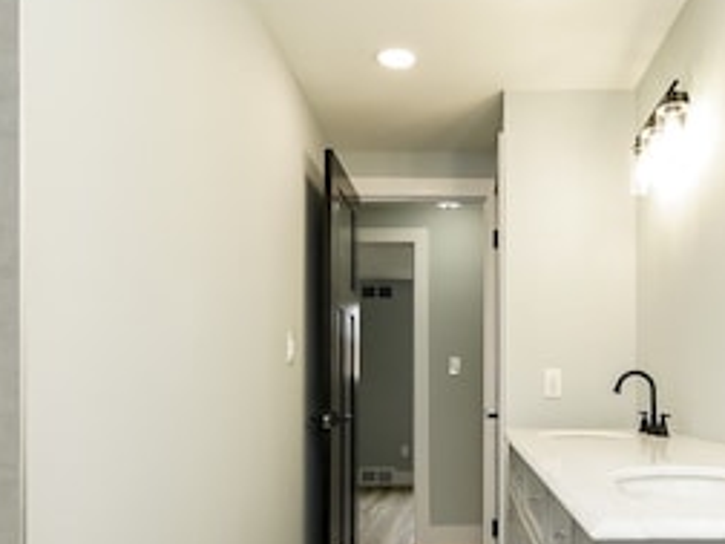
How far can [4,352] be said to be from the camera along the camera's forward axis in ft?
4.03

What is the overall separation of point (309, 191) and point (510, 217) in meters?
0.98

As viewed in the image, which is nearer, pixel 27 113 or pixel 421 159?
pixel 27 113

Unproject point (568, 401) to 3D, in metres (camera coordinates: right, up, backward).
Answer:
(0.91, -0.57, -2.98)

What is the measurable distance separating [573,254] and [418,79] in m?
0.99

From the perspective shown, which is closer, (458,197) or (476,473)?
(458,197)

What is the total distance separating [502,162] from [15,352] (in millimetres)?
2429

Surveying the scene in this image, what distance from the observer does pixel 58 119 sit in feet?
4.59

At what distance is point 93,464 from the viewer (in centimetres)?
140

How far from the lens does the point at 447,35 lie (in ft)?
9.29

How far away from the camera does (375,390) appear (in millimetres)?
7470

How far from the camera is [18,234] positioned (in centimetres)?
126

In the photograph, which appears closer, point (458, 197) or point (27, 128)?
point (27, 128)

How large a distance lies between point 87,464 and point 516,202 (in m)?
2.22

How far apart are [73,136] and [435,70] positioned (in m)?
1.95

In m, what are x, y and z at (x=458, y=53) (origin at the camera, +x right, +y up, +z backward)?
(0.41, 0.83, -2.95)

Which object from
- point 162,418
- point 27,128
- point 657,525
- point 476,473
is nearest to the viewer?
point 657,525

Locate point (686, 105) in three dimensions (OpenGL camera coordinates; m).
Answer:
(1.06, 0.53, -2.29)

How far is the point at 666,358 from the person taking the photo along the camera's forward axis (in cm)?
251

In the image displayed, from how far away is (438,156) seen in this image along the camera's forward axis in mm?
4084

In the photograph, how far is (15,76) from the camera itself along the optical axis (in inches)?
51.2

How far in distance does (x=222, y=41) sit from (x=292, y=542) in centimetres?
188

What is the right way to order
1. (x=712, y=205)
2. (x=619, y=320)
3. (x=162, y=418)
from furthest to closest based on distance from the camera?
(x=619, y=320) > (x=712, y=205) > (x=162, y=418)
